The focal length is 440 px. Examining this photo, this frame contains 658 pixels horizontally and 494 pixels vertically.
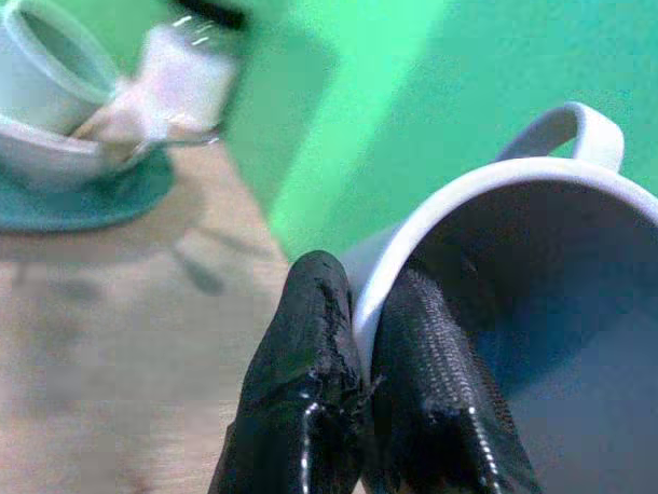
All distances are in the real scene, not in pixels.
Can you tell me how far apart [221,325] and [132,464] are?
103 millimetres

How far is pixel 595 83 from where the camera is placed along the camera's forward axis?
19.0 cm

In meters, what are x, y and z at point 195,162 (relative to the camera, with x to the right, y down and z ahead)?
(-0.137, -0.087, 0.443)

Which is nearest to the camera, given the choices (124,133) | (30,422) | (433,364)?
(433,364)

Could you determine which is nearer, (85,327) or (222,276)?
(85,327)

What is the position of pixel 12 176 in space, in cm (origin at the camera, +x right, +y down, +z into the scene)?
(-20.4, -4.6, 27.7)

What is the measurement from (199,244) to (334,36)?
0.201m

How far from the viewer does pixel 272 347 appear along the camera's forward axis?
6.4 cm

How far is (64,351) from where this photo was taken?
22.9cm

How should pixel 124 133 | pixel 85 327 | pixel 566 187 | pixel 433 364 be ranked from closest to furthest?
pixel 433 364 < pixel 566 187 < pixel 85 327 < pixel 124 133

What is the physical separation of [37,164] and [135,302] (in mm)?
104

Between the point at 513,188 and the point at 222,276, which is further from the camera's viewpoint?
the point at 222,276

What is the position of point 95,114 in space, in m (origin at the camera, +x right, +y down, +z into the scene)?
(-0.169, -0.095, 0.309)

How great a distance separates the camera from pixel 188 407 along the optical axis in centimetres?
23.6

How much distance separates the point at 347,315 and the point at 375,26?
298 millimetres

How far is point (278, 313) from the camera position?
0.235 ft

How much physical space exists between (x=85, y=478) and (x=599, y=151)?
0.226 m

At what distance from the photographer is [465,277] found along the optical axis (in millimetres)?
147

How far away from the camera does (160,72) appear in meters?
0.456

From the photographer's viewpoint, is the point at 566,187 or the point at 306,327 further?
the point at 566,187

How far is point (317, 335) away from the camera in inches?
2.47

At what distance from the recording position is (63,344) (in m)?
0.231

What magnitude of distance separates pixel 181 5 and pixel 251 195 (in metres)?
0.203
